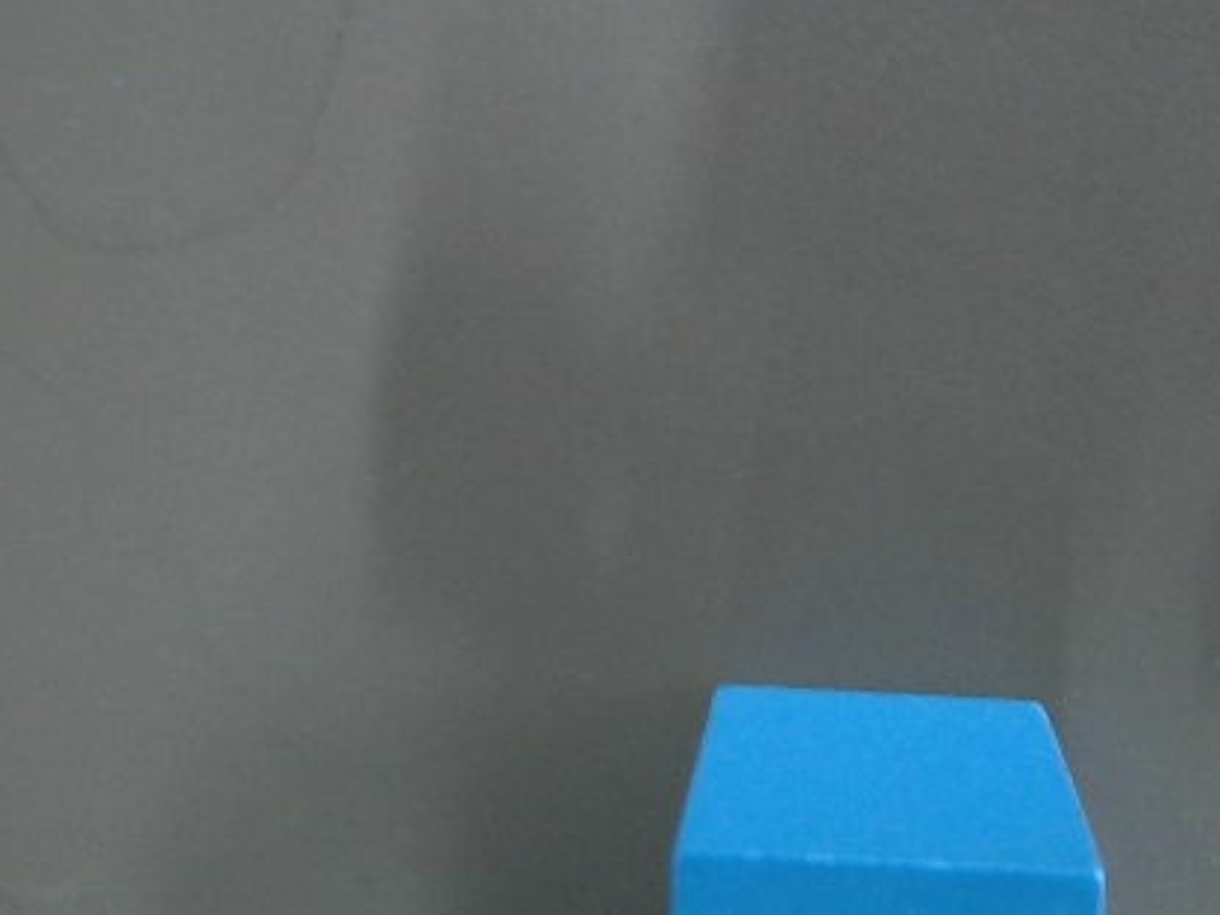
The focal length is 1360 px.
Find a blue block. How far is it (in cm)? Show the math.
Location: (889, 860)
Opposite edges: (674, 869), (1100, 869)
Apparent size = 1100 - 674 = 426 px
True size ≈ 4.7 cm
Distance from the camera = focal length · true size / apparent size = 1360 · 4.7 / 426 = 15.0 cm
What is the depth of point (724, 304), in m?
0.196
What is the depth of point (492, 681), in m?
0.206
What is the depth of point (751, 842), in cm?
15.3
